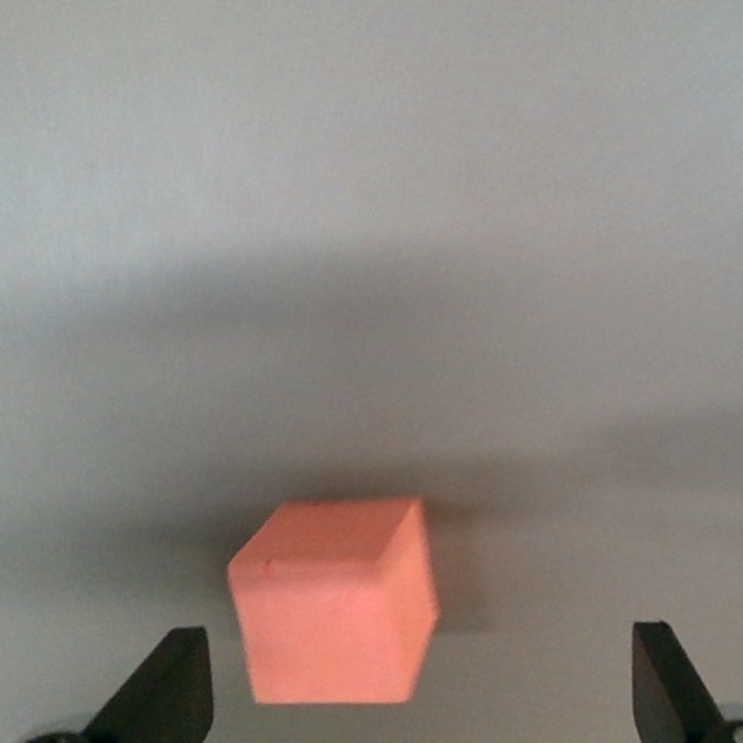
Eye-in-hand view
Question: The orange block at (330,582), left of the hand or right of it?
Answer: left

